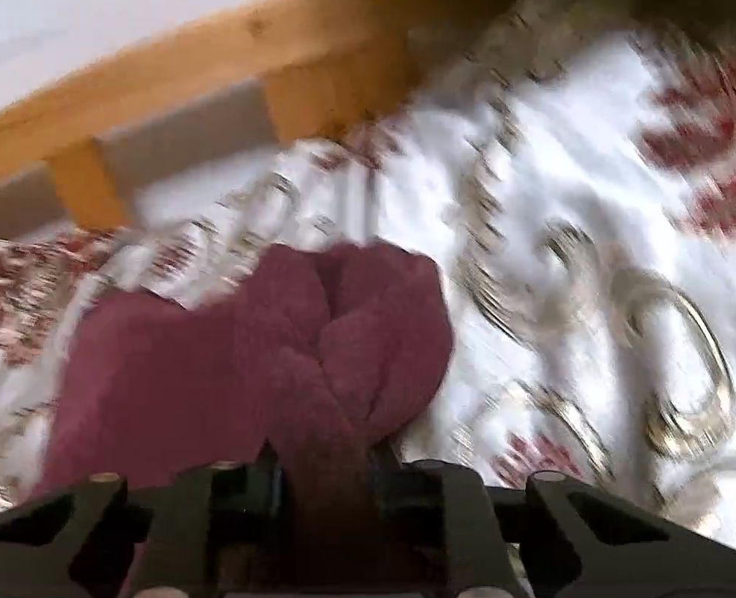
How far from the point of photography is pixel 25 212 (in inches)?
16.79

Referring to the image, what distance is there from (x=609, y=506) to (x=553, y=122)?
0.745 ft

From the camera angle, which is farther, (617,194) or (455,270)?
(455,270)

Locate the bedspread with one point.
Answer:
(579, 237)

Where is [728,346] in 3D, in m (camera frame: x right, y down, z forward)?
(0.133, 0.017, 0.172)

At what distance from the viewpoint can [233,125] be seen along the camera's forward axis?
16.96 inches

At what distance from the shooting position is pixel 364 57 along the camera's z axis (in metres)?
0.39

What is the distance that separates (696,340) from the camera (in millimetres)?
178

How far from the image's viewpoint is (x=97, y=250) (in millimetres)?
393

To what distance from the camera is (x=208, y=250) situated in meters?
0.36

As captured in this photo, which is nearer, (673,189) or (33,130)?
(673,189)

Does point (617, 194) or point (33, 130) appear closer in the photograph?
point (617, 194)

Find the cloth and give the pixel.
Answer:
(259, 356)

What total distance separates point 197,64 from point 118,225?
5.94 inches

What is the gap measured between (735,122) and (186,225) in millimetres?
355

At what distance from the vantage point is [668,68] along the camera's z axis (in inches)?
8.83

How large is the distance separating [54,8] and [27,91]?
0.08 metres

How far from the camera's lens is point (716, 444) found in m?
0.16

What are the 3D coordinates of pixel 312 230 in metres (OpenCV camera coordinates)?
(-0.033, -0.041, 0.330)
